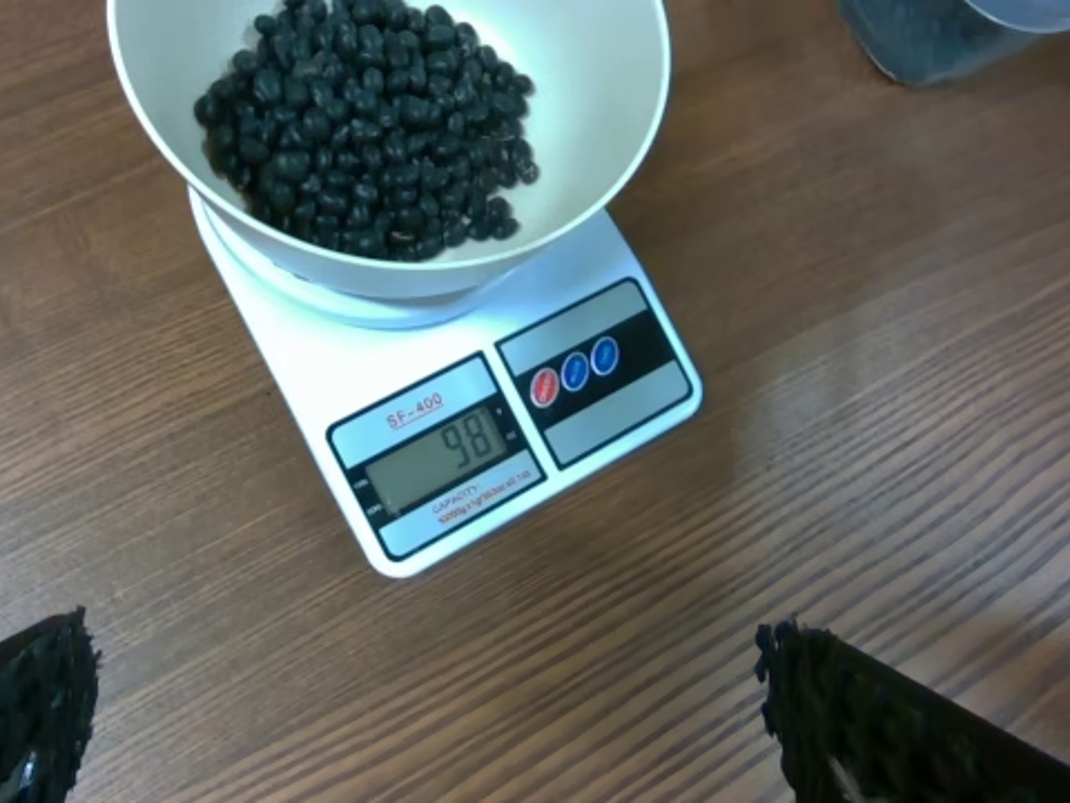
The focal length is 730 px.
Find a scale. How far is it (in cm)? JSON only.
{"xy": [473, 393], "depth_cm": 27.6}
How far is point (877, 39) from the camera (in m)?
0.358
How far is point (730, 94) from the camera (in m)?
0.354
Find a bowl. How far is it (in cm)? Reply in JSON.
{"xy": [587, 45], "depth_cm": 26.0}
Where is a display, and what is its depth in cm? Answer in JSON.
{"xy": [462, 444], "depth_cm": 27.3}
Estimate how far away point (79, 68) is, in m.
0.306
